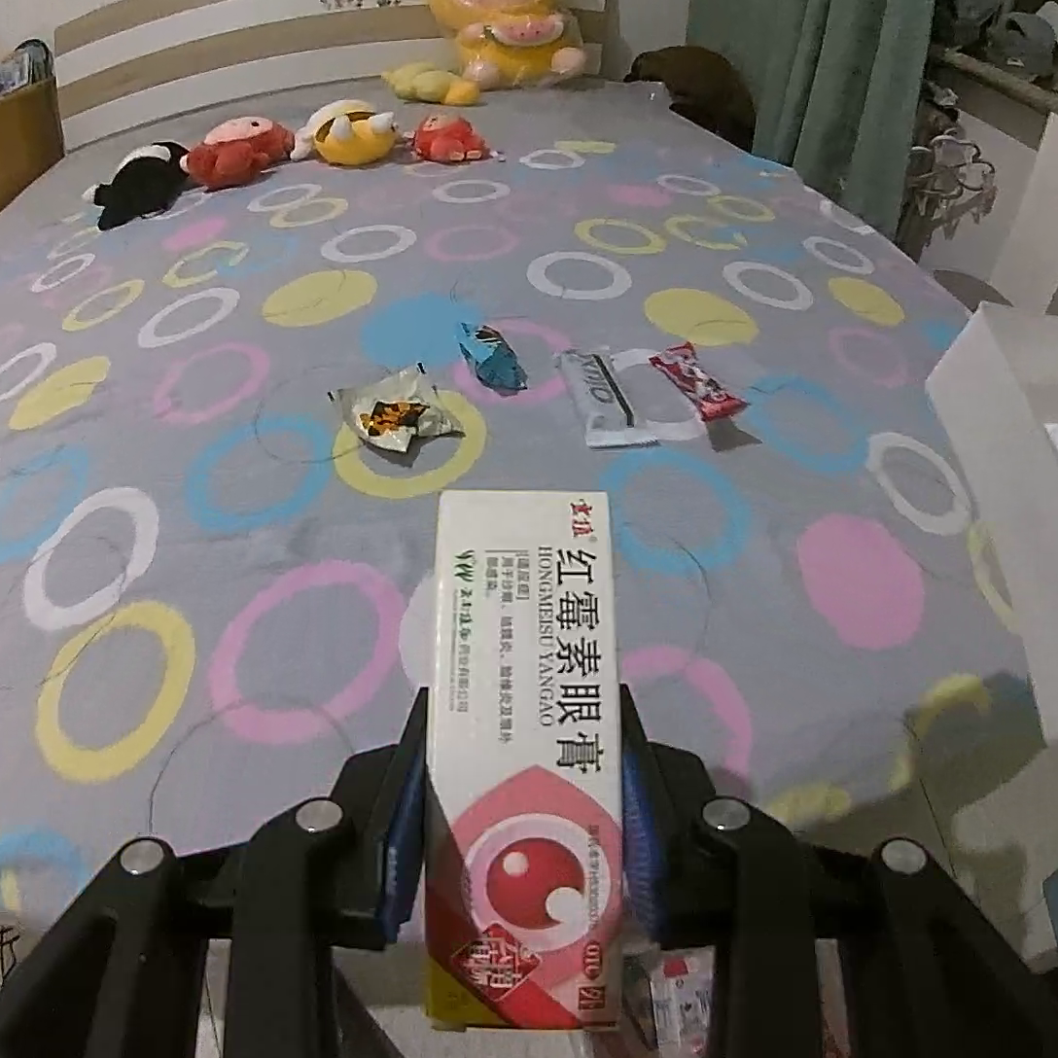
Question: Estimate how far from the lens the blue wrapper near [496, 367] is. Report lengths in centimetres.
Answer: 41.1 cm

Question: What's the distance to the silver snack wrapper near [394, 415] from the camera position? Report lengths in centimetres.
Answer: 37.6 cm

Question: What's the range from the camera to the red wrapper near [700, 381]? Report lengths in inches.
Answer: 15.4 in

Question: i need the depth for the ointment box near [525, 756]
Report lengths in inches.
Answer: 3.7 in

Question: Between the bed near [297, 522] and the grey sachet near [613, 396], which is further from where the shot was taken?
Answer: the grey sachet

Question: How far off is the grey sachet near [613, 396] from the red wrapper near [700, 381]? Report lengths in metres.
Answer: 0.063 m

